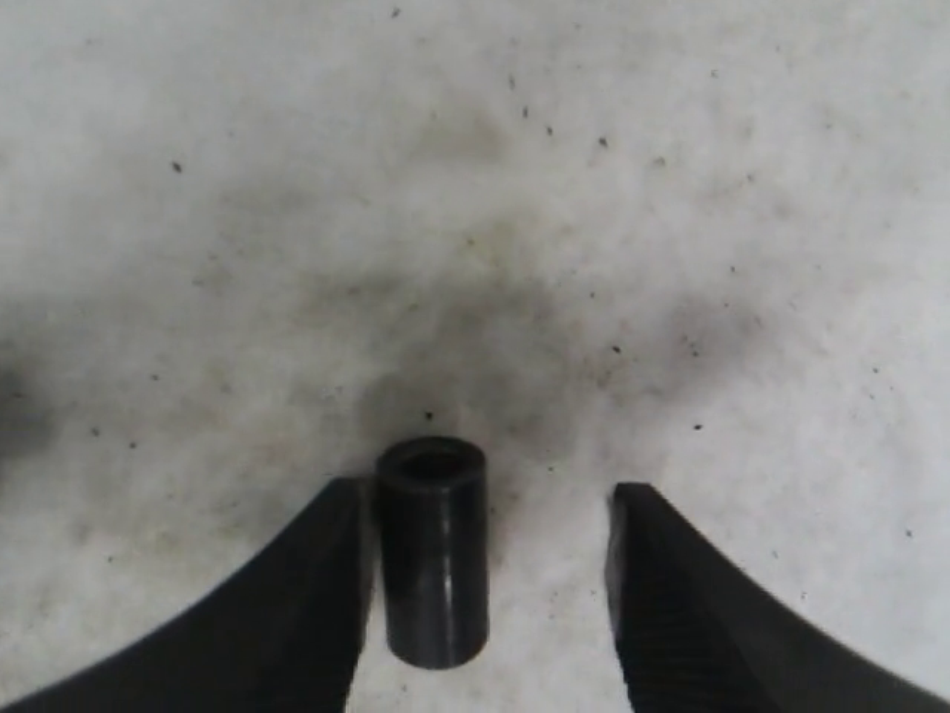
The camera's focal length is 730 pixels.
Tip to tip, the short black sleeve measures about 3.6 cm.
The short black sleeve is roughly 1.6 cm across.
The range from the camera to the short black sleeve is 11.2 cm.
